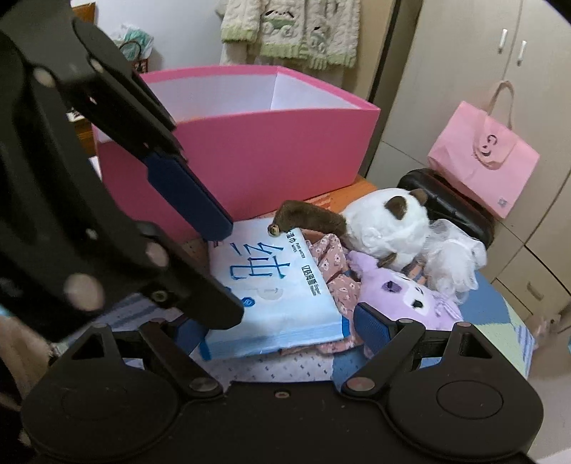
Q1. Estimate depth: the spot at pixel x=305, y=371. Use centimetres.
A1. 16.6

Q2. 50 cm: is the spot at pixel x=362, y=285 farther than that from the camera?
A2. no

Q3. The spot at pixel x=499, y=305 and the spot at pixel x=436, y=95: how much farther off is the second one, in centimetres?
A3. 46.5

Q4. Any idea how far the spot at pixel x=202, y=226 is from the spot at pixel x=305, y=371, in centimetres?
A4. 11.5

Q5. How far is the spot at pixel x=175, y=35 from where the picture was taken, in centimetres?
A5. 98.8

